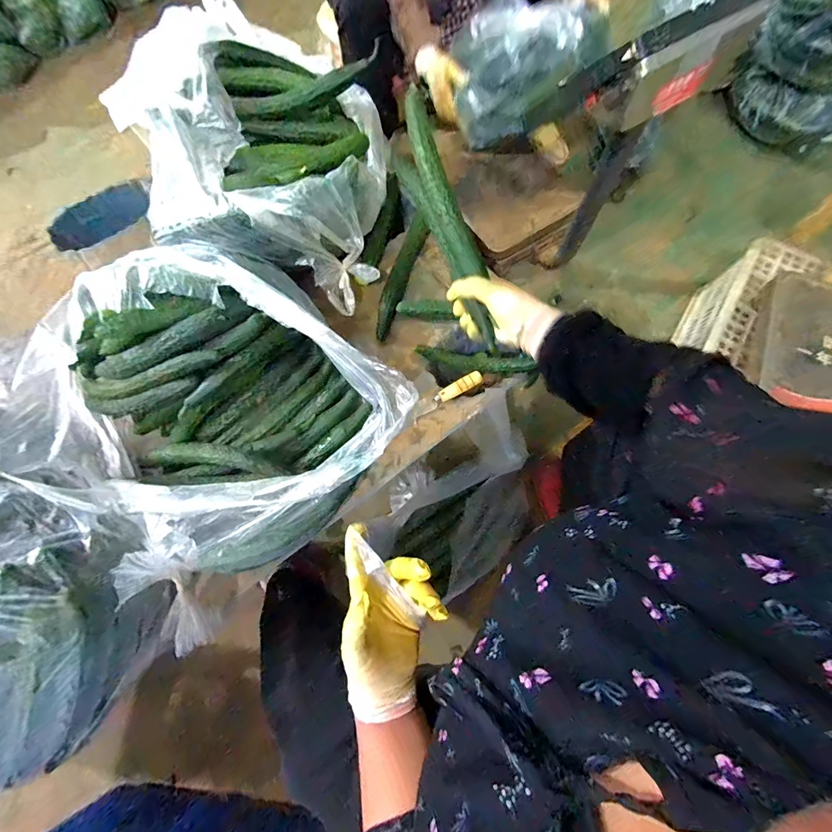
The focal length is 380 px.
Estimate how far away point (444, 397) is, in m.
0.68
